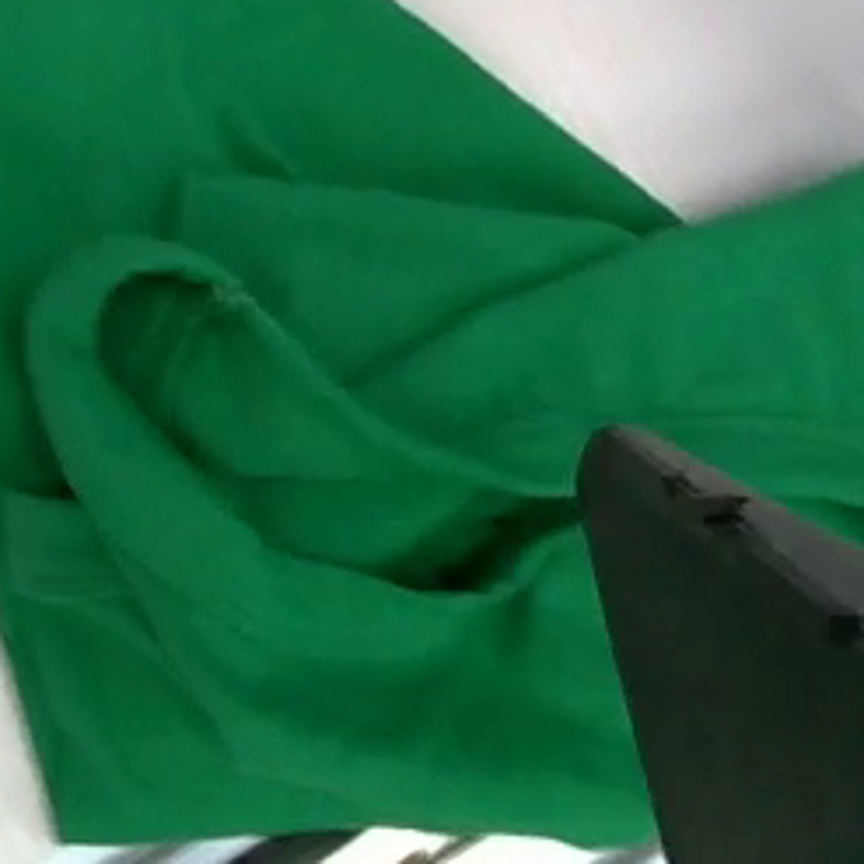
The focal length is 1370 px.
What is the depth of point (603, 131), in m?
0.40
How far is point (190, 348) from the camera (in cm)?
32.5
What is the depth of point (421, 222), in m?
0.35
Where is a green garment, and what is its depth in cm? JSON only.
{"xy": [152, 162], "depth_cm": 35.5}
